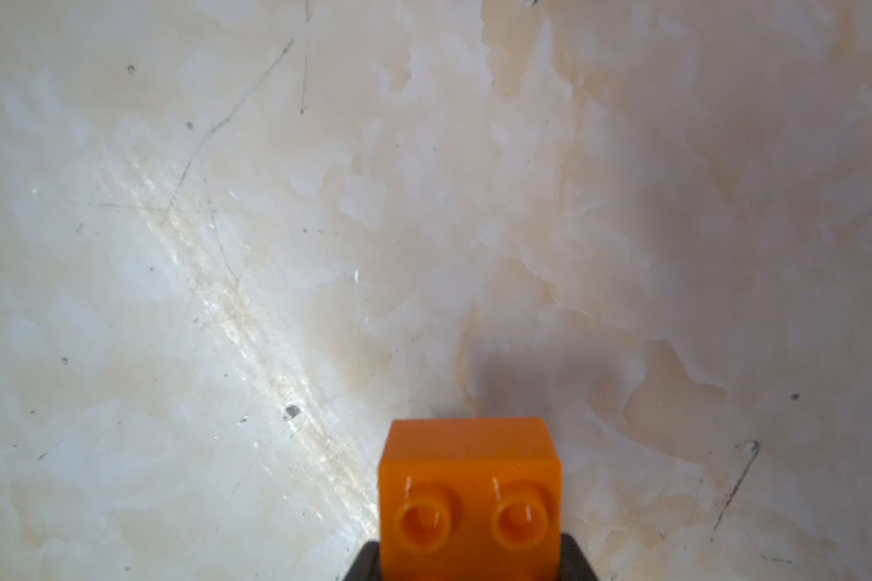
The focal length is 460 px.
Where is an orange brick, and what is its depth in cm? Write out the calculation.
Position in the image: (466, 475)
Endpoints: (382, 575), (557, 572)
Span in the image = √((557 - 382)² + (575 - 572)²) = 175 px
Physical span ≈ 3.1 cm
Distance from the camera = focal length · physical span / span in the image = 460 · 3.1 / 175 = 8.1 cm
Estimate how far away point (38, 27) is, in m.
0.11
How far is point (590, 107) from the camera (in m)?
0.13
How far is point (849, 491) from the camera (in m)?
0.16
